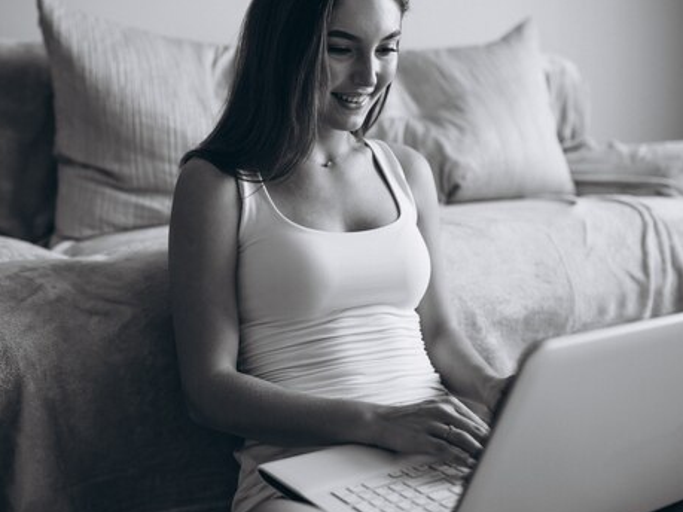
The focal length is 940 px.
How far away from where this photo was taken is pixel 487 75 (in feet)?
7.63

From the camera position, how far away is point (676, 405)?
2.41 ft

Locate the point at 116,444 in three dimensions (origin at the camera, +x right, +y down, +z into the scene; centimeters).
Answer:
(-28, 24, 118)

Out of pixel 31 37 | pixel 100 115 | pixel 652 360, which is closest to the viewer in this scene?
pixel 652 360

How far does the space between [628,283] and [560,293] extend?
21 cm

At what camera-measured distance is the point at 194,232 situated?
105cm

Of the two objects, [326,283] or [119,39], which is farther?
[119,39]

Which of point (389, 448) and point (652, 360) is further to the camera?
point (389, 448)

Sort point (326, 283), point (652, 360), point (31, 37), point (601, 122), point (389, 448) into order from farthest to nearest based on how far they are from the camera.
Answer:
point (601, 122), point (31, 37), point (326, 283), point (389, 448), point (652, 360)

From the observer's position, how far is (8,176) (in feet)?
6.08

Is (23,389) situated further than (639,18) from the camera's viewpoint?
No

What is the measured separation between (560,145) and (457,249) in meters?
1.06

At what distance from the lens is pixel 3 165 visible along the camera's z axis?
6.06 ft

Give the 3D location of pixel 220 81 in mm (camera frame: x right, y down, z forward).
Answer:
(-253, -367, 1963)

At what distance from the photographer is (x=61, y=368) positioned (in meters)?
1.15

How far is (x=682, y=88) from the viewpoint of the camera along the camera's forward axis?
3.42 metres

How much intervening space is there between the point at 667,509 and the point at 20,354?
0.74 meters

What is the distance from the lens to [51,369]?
1141mm

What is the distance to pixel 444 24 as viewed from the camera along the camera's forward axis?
2.80 m

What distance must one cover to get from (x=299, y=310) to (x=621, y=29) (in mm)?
2513

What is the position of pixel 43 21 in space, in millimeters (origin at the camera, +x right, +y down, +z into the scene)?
(-573, -451, 1793)

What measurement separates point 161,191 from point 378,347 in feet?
2.83

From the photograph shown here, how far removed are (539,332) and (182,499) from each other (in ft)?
2.53
